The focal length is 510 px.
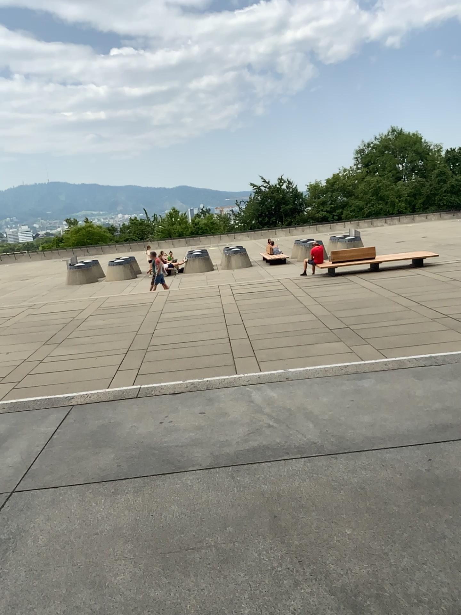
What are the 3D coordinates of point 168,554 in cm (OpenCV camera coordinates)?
(-27, 107, 220)

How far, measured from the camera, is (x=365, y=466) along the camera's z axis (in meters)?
2.80

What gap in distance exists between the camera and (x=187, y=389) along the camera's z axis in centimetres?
449

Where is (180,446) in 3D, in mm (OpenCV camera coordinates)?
(-326, 894, 3248)

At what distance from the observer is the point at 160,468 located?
300cm

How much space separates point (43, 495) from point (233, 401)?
1.64 metres

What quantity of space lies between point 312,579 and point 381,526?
1.49 feet

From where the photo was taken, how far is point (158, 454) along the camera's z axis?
125 inches

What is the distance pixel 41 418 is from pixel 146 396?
87 cm

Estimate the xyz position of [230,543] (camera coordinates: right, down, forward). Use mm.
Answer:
(-4, 1040, 2246)

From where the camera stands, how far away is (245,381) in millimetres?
4570

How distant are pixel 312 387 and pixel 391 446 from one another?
1.28 m

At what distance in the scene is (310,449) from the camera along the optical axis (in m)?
3.05

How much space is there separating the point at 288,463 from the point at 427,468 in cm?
75

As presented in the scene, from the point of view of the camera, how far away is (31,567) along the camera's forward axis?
2213 mm

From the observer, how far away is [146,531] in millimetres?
2393

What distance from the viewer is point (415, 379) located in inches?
159
